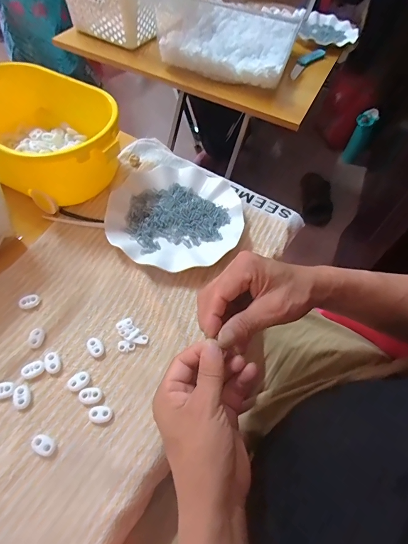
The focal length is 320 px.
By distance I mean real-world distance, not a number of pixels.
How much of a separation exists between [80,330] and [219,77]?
23.34 inches

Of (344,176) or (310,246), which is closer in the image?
(344,176)

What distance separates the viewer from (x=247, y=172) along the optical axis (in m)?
1.737

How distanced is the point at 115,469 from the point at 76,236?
280mm

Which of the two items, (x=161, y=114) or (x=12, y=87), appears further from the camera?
(x=161, y=114)

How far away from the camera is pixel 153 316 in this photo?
38.2 centimetres

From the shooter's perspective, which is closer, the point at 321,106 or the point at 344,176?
the point at 321,106

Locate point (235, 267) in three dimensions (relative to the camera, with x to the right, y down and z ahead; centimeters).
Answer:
(2.9, -0.4, 30.0)

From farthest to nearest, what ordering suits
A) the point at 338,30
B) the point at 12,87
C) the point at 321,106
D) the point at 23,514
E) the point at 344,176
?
1. the point at 344,176
2. the point at 321,106
3. the point at 338,30
4. the point at 12,87
5. the point at 23,514

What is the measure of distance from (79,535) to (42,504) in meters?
0.041

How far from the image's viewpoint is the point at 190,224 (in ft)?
1.492

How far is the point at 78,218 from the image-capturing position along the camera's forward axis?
451 mm

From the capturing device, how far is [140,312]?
38.4 centimetres

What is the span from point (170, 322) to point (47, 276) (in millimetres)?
164

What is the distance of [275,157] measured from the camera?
1.616 meters

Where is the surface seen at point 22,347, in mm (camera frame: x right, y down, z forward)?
(-197, 82, 352)

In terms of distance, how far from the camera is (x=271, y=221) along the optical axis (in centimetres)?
48.0

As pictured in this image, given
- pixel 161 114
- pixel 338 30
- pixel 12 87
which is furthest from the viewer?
pixel 161 114

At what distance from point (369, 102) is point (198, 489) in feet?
4.935

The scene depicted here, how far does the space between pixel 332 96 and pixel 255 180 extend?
21.72 inches

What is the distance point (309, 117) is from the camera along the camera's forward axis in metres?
1.390

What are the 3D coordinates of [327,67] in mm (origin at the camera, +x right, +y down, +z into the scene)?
(308, -510, 808)

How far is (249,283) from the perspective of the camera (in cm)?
29.6
